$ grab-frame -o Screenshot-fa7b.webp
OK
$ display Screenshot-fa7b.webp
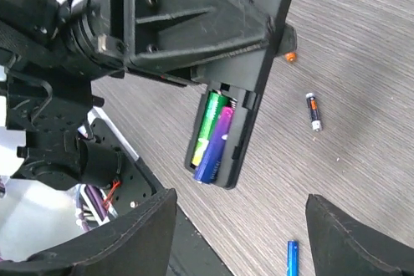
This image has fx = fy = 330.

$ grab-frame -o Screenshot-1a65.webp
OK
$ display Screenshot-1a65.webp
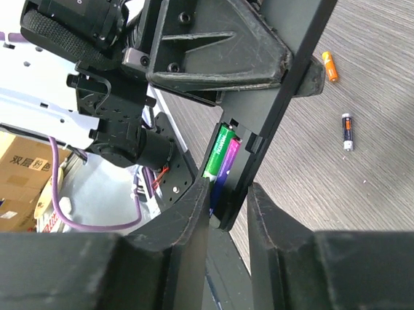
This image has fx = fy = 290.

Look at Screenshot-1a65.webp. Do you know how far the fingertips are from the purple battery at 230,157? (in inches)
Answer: I estimate 0.7 inches.
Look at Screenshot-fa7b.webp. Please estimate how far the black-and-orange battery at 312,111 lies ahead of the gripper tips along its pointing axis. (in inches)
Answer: The black-and-orange battery at 312,111: 7.0 inches.
